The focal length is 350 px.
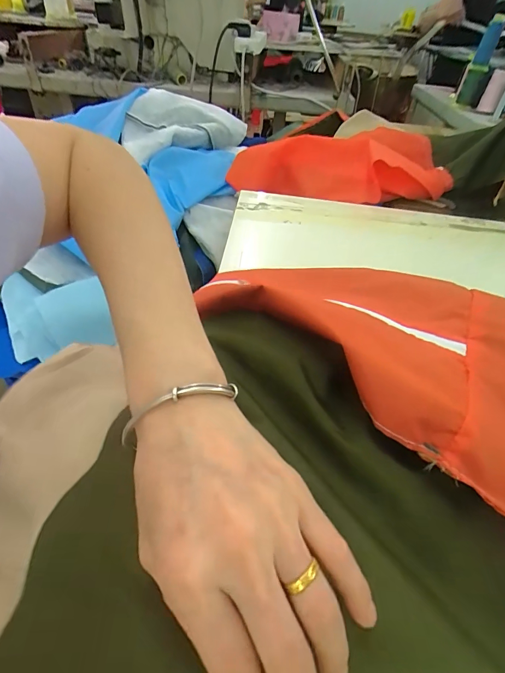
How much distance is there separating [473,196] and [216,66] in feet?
3.214

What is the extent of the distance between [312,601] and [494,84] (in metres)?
1.399

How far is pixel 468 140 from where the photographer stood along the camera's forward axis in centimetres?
62.3

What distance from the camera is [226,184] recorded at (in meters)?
0.634

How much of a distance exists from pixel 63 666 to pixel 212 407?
133mm

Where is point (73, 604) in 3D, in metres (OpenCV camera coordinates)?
(-0.090, 0.134, 0.177)

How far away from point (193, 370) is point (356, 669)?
158 millimetres

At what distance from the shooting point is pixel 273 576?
0.140 m

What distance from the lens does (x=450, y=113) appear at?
1.042 m

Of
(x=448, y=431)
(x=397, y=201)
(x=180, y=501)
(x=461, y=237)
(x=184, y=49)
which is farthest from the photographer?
(x=184, y=49)

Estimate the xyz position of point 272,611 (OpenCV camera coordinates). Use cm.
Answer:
(0.8, 10.4, 13.4)

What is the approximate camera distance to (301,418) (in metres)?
0.239

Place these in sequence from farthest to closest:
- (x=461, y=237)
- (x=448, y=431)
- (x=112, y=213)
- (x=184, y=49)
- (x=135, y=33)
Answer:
(x=184, y=49)
(x=135, y=33)
(x=461, y=237)
(x=112, y=213)
(x=448, y=431)

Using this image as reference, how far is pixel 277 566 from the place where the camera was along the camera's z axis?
0.143 metres

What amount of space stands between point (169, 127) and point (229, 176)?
0.497ft

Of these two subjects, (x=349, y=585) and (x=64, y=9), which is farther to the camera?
(x=64, y=9)

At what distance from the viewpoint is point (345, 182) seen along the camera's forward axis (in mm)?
633

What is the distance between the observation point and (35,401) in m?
0.319

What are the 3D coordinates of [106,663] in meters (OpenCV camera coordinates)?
(-0.067, 0.151, 0.163)

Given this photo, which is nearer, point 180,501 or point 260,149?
point 180,501

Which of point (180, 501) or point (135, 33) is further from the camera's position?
point (135, 33)

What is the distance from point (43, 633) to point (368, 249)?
0.525 meters

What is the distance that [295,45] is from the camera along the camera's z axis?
116.6cm
